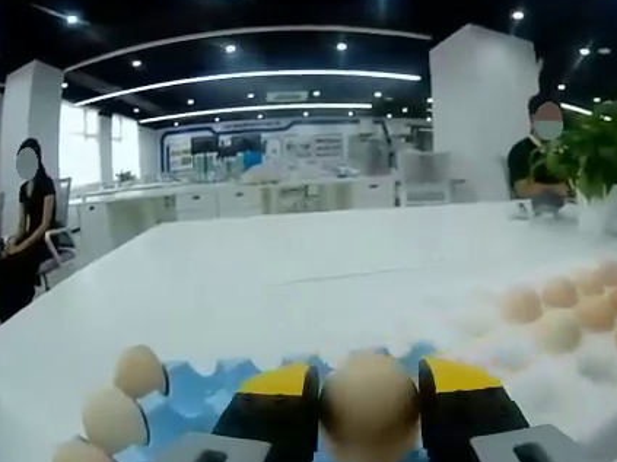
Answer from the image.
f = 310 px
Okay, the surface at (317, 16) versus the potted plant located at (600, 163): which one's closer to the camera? the potted plant located at (600, 163)
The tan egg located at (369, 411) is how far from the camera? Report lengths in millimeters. roughly 87 mm
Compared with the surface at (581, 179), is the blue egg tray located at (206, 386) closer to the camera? yes
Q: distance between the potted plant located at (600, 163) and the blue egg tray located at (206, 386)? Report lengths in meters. roughly 0.788 m
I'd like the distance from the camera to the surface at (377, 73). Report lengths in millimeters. roughly 4518 mm
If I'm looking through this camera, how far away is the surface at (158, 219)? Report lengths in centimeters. roughly 278.6 cm
